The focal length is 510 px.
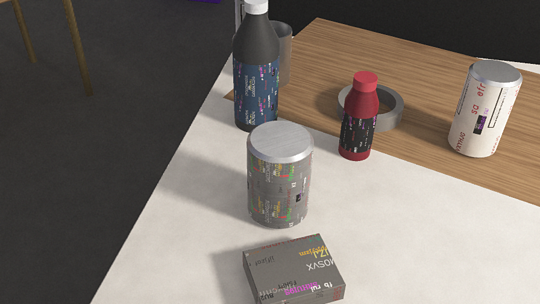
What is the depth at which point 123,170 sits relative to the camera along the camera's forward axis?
1593mm

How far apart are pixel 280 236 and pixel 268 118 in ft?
0.665

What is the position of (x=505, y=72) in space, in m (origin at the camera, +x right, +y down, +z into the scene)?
(0.300, -0.101, 0.650)

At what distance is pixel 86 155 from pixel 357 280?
1299mm

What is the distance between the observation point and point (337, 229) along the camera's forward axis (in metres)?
0.603

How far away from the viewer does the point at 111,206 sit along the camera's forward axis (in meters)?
1.472

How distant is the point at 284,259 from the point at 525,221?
1.007ft

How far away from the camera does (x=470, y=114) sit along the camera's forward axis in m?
0.670

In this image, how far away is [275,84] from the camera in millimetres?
709

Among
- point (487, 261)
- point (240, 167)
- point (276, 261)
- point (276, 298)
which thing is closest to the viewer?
point (276, 298)

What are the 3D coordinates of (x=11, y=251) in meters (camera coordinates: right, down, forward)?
(-0.679, 0.262, 1.339)

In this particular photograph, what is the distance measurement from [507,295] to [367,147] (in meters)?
0.248

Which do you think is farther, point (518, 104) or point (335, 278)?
point (518, 104)

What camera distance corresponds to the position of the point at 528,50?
1186 millimetres

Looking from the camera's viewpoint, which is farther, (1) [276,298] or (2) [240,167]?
(2) [240,167]

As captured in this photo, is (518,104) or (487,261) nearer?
(487,261)

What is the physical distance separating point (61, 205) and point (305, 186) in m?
1.111

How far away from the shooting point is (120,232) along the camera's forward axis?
55.00 inches

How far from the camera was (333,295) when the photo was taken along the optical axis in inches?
20.39

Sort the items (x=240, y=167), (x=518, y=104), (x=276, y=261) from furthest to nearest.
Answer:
1. (x=518, y=104)
2. (x=240, y=167)
3. (x=276, y=261)

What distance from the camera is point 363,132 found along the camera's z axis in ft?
2.191

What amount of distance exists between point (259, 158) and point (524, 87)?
1.806ft

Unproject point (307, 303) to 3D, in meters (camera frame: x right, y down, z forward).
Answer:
(0.038, 0.151, 0.512)
